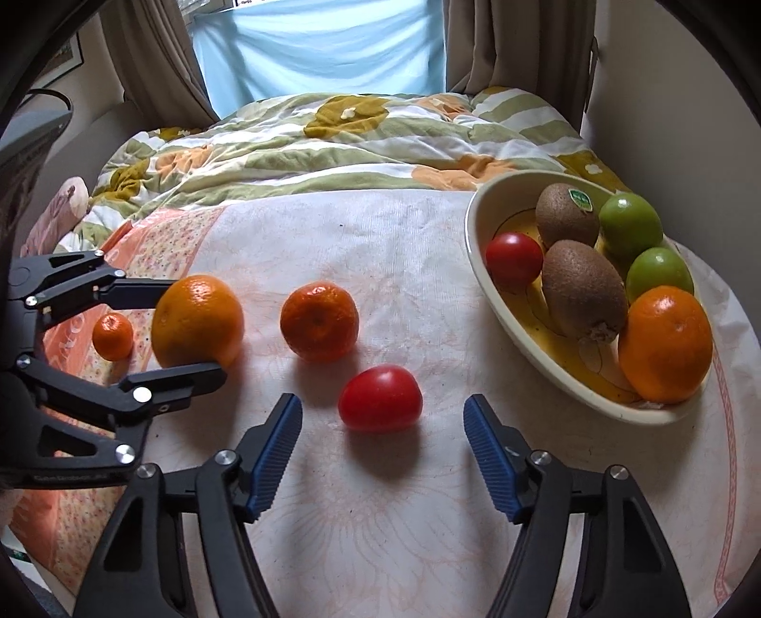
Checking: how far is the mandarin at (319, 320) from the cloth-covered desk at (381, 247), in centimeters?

about 8.1 centimeters

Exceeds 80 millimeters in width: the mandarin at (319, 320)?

nope

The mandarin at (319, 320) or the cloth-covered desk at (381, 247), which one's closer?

the mandarin

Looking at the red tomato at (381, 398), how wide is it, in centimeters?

about 3.5 centimeters

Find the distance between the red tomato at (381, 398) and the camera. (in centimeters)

about 10.9 centimeters

